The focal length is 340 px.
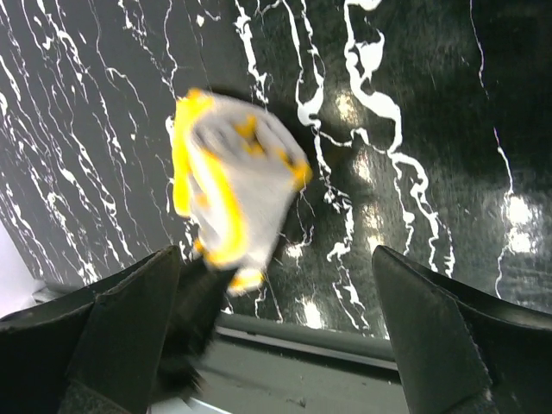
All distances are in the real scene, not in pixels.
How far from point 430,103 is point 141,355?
0.583 feet

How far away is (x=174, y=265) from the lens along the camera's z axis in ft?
0.463

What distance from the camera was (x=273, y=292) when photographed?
11.97 inches

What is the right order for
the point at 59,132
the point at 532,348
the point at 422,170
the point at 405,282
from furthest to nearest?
the point at 59,132, the point at 422,170, the point at 405,282, the point at 532,348

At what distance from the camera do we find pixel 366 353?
27.7 centimetres

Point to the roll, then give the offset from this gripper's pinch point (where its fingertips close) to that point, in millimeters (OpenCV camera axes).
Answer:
(234, 189), offset (-25, -32, 52)

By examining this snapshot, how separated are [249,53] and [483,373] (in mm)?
215

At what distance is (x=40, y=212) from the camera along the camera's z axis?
50.5 centimetres

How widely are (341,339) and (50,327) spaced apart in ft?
0.838

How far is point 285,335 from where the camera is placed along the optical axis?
32.5 cm

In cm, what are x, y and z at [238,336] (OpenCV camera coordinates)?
(-4.4, 13.6, 36.4)

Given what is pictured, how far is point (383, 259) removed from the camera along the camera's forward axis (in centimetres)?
13.5

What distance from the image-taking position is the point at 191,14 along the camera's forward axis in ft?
0.767

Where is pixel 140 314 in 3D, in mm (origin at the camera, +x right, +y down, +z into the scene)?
(-44, 33, 107)

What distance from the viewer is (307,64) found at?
0.674 feet

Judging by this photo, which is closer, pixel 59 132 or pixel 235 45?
pixel 235 45

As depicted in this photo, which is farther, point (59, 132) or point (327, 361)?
point (59, 132)

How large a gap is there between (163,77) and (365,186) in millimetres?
182
